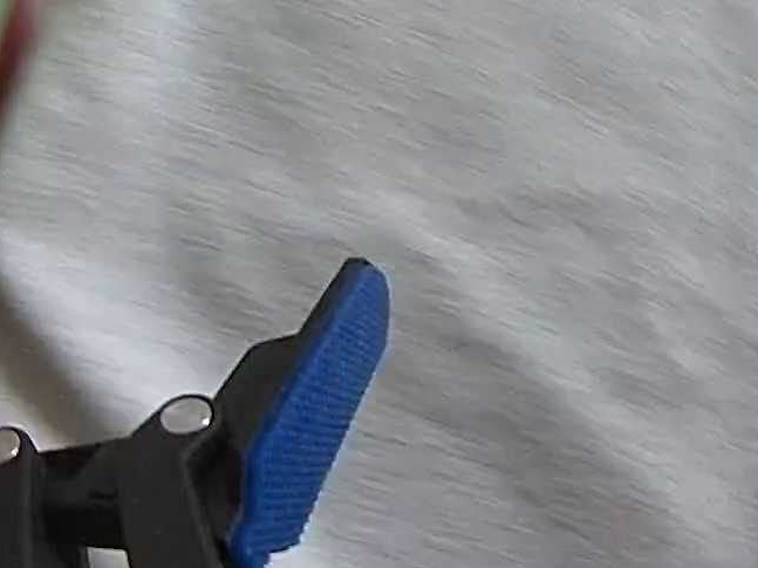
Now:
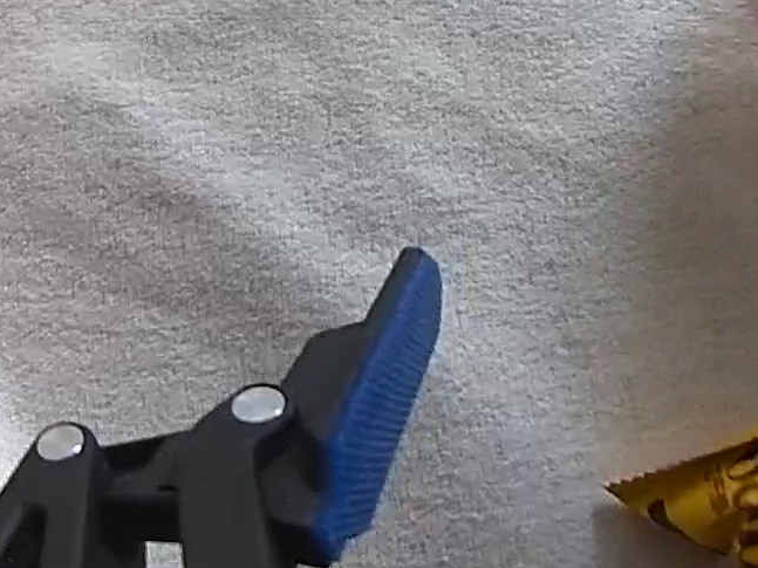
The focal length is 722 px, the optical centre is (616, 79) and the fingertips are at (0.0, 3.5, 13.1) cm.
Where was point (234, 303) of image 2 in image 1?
[512, 434]
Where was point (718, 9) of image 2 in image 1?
out of view
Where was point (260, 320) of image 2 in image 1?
[532, 449]
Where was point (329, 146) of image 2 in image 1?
[608, 322]
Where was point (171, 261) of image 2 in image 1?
[463, 393]
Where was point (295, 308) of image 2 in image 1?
[565, 444]
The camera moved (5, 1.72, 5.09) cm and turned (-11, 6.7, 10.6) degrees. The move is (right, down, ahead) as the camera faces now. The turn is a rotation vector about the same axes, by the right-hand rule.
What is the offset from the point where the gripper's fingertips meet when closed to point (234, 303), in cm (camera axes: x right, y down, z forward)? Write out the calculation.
Same point in image 1: (512, 434)
Lens distortion: too large to triangulate
Depth ≈ 13.6 cm
Right of the camera ≈ -8.3 cm
Down from the camera ≈ 4.9 cm
Offset = (right, down, depth) - fingertips = (-8.3, 4.9, 13.6) - (0.0, 3.5, 13.1) = (-8.3, 1.4, 0.5) cm
Between the fingers? no
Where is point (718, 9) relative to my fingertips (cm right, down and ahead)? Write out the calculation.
Same point in image 1: out of view, so can't triangulate
Depth ≈ 21.4 cm
Right of the camera = (x - centre x) · depth / focal length = (718 - 616) · 21.4 / 722 = 3.0 cm
Down from the camera = (y - centre y) · depth / focal length = (9 - 79) · 21.4 / 722 = -2.1 cm
Offset = (right, down, depth) - fingertips = (3.0, -2.1, 21.4) - (0.0, 3.5, 13.1) = (3.0, -5.6, 8.3) cm
Between the fingers? no
